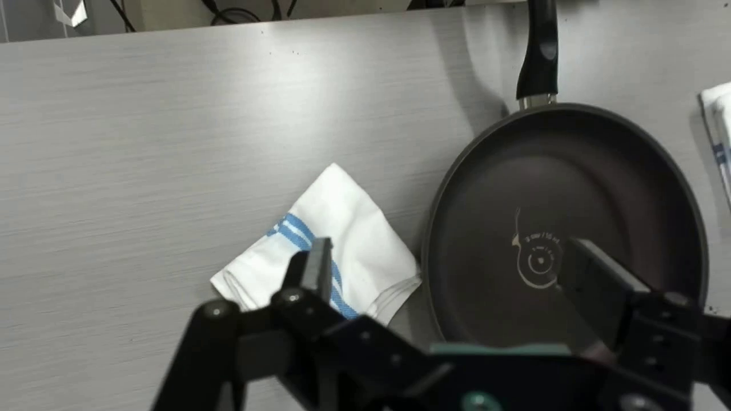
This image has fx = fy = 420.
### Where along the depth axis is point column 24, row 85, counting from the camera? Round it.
Point column 24, row 85 sits about 39 cm away.

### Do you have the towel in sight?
yes

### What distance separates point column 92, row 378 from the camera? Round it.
Looks like 39 cm.

